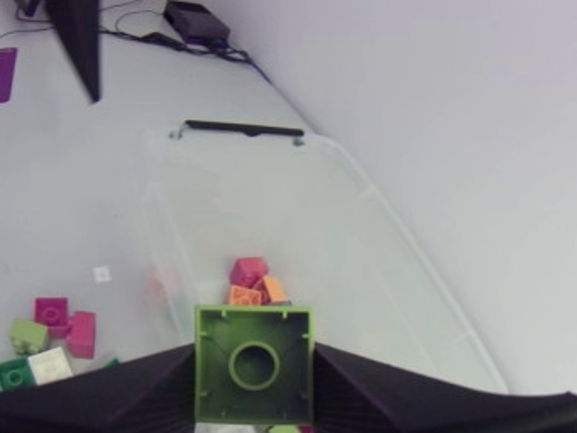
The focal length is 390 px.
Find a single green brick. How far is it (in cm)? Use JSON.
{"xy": [252, 359], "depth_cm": 10.1}
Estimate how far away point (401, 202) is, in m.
0.61
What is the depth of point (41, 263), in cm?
35.2
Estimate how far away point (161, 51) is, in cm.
78.6
